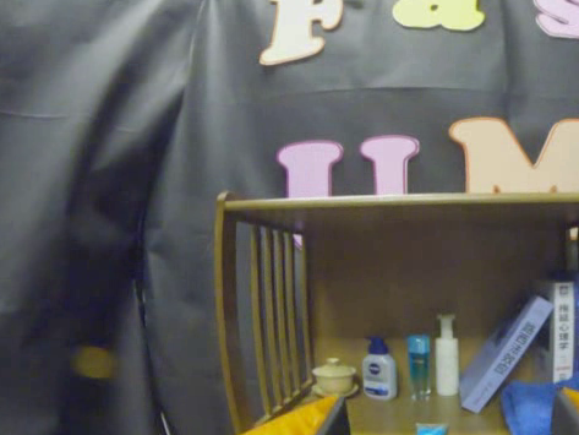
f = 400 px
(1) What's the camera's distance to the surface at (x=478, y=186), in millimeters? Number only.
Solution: 776
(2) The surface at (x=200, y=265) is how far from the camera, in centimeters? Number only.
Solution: 90.3
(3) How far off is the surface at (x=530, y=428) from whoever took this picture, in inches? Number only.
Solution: 14.5
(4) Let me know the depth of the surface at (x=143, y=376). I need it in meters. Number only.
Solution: 0.806
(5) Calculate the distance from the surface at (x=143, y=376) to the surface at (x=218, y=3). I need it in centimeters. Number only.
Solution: 114.2
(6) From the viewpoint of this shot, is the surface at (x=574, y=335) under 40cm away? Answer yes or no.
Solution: No.
